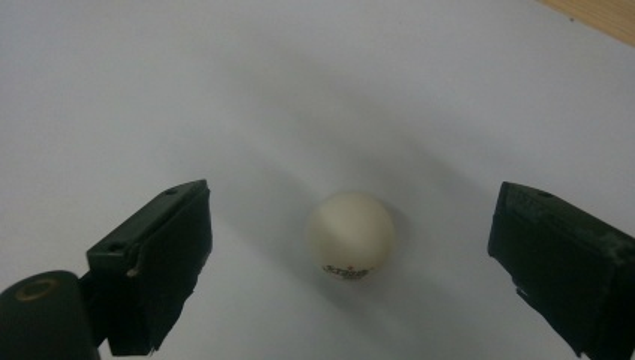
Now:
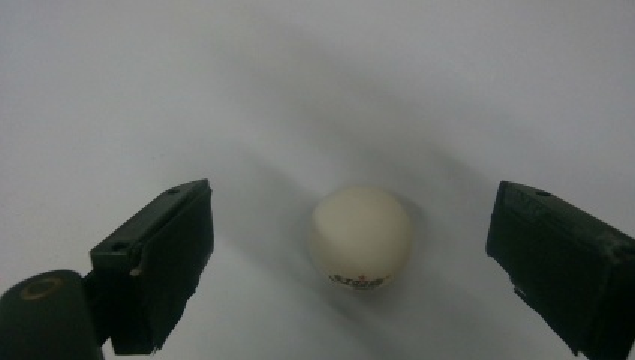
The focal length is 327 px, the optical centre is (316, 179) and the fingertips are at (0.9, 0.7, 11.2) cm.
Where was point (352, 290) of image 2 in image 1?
[341, 280]
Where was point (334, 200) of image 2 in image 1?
[330, 202]
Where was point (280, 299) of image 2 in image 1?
[279, 289]
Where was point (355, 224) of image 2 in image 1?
[346, 222]
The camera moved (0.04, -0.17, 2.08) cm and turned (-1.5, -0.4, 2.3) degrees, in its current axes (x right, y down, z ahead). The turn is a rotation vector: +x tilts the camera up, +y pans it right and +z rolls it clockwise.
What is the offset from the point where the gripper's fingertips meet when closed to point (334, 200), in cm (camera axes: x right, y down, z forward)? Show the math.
Match in image 1: (330, 202)
Lens distortion: small
With the camera's turn undone = (330, 202) rotated by (1.5, 0.4, -2.3) degrees = (333, 193)
Parallax in y = 193 - 200 = -7 px, too small to triangulate
Depth by eye ~ 12.0 cm
Right of the camera = (x - centre x) * depth / focal length = (334 - 316) * 12.0 / 327 = 0.7 cm
Down from the camera = (y - centre y) * depth / focal length = (200 - 179) * 12.0 / 327 = 0.8 cm
From the fingertips = (right, down, depth) - fingertips = (0.7, 0.8, 12.0) - (0.9, 0.7, 11.2) = (-0.2, 0.1, 0.8) cm
If I closed now, would that point be between the fingertips? maybe
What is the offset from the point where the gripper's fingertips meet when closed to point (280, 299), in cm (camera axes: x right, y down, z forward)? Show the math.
Match in image 1: (279, 289)
Lens distortion: small
With the camera's turn undone = (279, 289) rotated by (1.5, 0.4, -2.3) degrees = (286, 281)
Parallax in y = 281 - 299 = -18 px
Pixels from centre = 281 - 179 = 102 px
Depth = (focal length * move down - pixels from centre * move ahead) / parallax = (327 * (-0.17) - 102 * 2.08) / (-18) = (-55.59 - 212.16) / (-18) = -267.75 / (-18) = 14.9 cm
Right of the camera = (x - centre x) * depth / focal length = (280 - 316) * 14.9 / 327 = -1.6 cm
Down from the camera = (y - centre y) * depth / focal length = (299 - 179) * 14.9 / 327 = 5.5 cm
From the fingertips = (right, down, depth) - fingertips = (-1.6, 5.5, 14.9) - (0.9, 0.7, 11.2) = (-2.5, 4.8, 3.7) cm
If I closed now, would that point be between the fingertips? no
